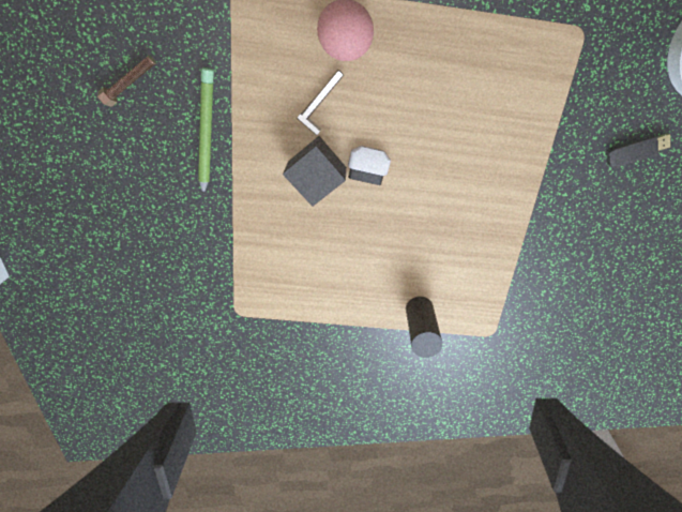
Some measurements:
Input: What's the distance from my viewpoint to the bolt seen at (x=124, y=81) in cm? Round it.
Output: 40 centimeters.
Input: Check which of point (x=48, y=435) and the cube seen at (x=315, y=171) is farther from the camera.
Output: Point (x=48, y=435).
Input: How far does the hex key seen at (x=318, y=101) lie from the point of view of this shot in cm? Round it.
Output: 40 centimeters.
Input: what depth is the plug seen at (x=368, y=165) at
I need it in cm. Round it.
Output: 42 centimeters.
